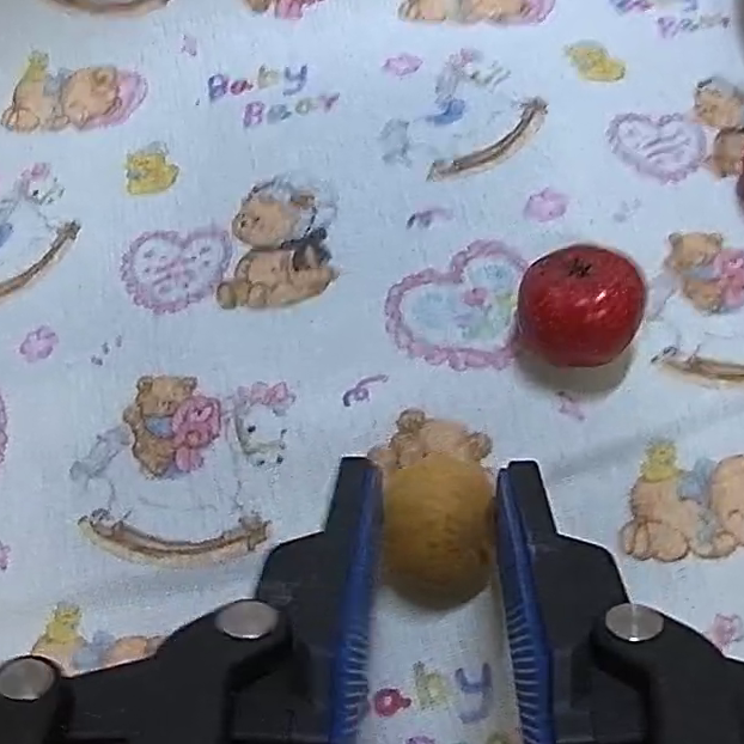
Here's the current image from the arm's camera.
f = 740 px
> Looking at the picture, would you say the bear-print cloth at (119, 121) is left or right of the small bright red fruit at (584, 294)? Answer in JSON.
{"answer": "left"}
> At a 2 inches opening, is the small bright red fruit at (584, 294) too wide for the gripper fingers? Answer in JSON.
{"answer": false}
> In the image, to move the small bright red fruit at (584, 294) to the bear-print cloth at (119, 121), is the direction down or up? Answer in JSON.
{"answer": "up"}
